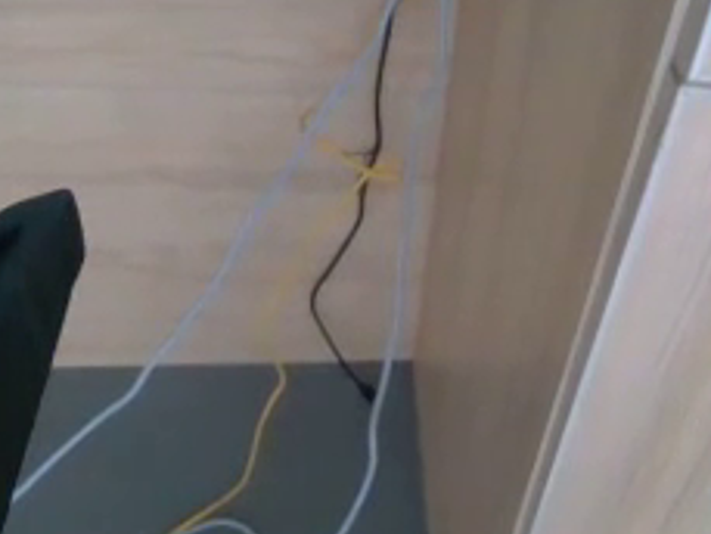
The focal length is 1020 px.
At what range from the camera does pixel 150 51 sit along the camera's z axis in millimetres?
964

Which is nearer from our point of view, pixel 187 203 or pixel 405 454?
pixel 187 203

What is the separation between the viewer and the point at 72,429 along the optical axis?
48.29 inches

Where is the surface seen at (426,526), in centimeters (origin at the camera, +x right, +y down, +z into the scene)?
(8.0, 28.5, 114.7)

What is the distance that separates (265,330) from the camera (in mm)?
1248

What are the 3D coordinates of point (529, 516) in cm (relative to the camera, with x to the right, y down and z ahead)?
(11.0, 15.7, 65.2)

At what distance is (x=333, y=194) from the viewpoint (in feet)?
3.58

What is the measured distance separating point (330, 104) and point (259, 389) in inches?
15.68

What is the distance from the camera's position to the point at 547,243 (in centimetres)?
58.9

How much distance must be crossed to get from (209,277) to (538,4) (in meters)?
0.65

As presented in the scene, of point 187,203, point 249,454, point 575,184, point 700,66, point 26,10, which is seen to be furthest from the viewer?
point 249,454

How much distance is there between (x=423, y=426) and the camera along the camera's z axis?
3.836 feet

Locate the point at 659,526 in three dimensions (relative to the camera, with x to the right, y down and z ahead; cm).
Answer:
(19.3, 16.4, 65.4)

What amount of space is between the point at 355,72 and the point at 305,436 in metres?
0.44

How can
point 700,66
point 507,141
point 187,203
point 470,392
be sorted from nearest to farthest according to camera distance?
point 700,66 → point 507,141 → point 470,392 → point 187,203

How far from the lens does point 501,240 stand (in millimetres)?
721

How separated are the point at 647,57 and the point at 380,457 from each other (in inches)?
33.15

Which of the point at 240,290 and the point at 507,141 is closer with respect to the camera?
the point at 507,141

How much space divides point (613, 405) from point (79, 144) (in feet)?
2.18

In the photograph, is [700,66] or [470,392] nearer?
[700,66]

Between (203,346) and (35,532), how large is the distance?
0.907ft

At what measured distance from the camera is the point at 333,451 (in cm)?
120.2

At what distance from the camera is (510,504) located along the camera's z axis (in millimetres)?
698
